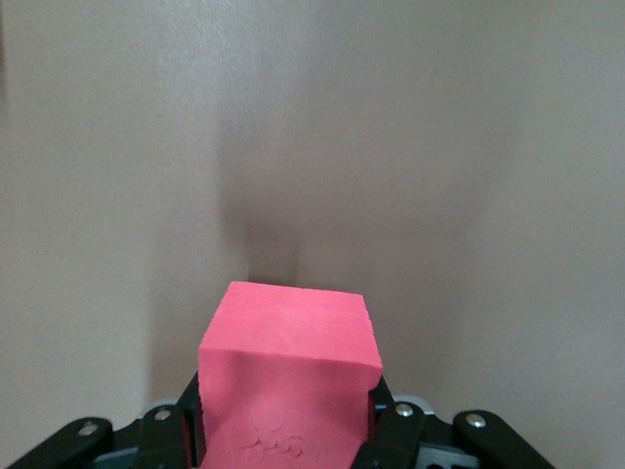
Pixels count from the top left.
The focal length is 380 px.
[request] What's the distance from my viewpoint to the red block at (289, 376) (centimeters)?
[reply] 11.7 centimeters
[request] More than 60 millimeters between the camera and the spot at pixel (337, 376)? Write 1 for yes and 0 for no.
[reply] 1
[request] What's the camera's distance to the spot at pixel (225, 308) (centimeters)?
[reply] 13.9 centimeters
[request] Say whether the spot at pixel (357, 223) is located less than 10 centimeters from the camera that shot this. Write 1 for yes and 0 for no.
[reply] 0
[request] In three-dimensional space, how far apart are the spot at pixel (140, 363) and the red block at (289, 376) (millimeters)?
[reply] 126 millimeters
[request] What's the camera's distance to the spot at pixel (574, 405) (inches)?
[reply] 9.0 inches
